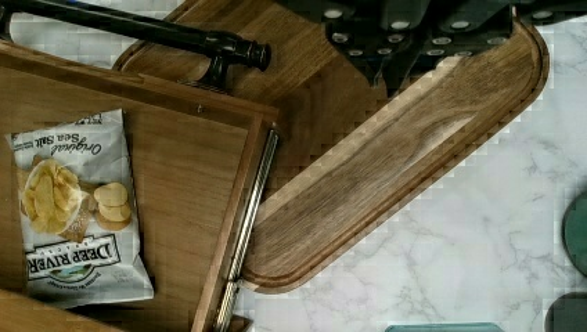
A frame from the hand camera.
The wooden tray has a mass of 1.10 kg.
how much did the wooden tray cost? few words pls can't tell from the photo
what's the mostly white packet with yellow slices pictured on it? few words a bag of potato chips
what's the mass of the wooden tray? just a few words 1.10 kg
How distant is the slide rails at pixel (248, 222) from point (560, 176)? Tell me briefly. Straight-line distance, point (560, 176) to the slide rails at pixel (248, 222): 30.6 cm.
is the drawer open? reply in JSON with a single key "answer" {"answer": "yes"}
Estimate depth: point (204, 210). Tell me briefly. Looking through the camera, point (204, 210) is about 42.3 cm away.
